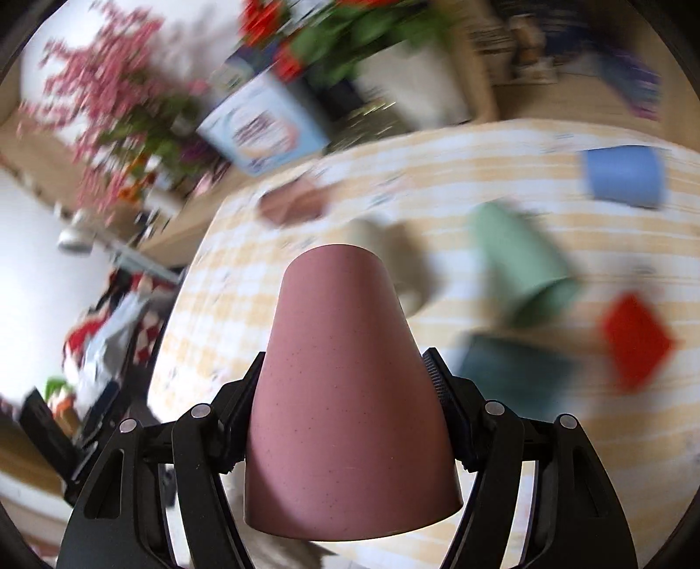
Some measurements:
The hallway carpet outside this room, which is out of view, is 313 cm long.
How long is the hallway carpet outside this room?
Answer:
The hallway carpet is 313 cm long.
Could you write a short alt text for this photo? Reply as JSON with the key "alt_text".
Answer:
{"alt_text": "A black gripper holds an upside-down pink cup above a table with a checked cloth, with other colourful items and flowers blurred behind it."}
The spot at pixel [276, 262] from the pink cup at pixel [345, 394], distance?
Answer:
366 mm
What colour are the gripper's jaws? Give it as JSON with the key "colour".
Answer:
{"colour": "black"}
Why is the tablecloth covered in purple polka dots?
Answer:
The tablecloth isn't purple polka-dotted; it has a yellowish and white checked pattern.
